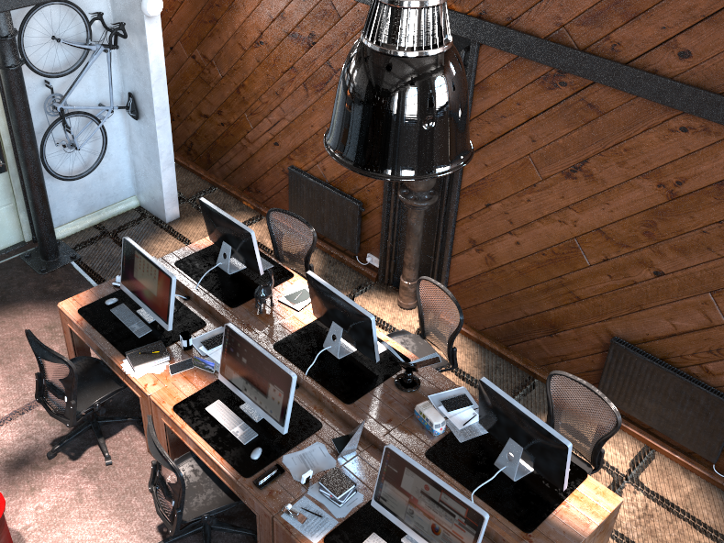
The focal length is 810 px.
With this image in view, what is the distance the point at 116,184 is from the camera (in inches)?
347

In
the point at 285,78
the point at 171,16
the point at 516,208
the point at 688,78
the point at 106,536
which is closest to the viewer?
the point at 688,78

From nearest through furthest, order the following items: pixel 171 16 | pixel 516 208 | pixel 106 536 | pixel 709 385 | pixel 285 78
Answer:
1. pixel 106 536
2. pixel 709 385
3. pixel 516 208
4. pixel 285 78
5. pixel 171 16

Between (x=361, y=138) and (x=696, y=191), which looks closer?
(x=361, y=138)

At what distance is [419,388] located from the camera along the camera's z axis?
595cm

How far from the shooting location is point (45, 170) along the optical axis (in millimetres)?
8065

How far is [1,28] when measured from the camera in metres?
6.72

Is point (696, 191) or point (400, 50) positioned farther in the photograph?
point (696, 191)

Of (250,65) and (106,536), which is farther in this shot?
(250,65)

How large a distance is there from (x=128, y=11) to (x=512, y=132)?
391 centimetres

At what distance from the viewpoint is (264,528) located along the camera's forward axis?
516 centimetres

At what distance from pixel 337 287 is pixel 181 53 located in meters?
3.29

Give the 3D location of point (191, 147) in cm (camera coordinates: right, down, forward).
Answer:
(-205, -149, 966)

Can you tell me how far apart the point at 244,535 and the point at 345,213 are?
133 inches

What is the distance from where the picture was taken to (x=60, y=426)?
21.1 ft

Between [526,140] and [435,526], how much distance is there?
3.04 metres

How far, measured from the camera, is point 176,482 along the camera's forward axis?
4962 millimetres

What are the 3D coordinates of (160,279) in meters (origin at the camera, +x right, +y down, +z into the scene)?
(-1.52, 0.06, 6.07)

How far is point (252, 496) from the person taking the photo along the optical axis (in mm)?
5110

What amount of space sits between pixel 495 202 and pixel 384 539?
9.84ft

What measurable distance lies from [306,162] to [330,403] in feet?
10.7

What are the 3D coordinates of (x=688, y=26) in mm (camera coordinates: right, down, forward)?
(2014, -1516, 5059)

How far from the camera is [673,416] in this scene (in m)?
6.29
